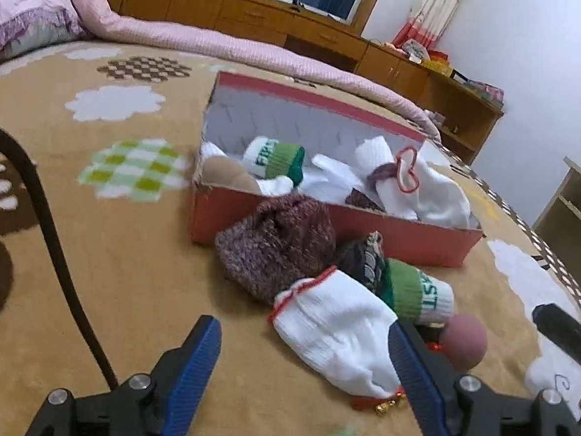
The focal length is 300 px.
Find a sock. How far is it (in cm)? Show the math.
Pixel: (267, 158)
Opposite edges: (244, 153), (301, 166)
Span in pixels = sqrt((301 - 244)^2 + (166 - 153)^2) = 58 px
True span ≈ 5.7 cm
Depth = focal length * true span / span in pixels = 300 * 5.7 / 58 = 29.5 cm
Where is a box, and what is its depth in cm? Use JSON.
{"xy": [245, 109], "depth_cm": 29.7}
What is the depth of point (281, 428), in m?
0.126
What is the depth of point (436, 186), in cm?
24.8
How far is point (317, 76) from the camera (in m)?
0.946
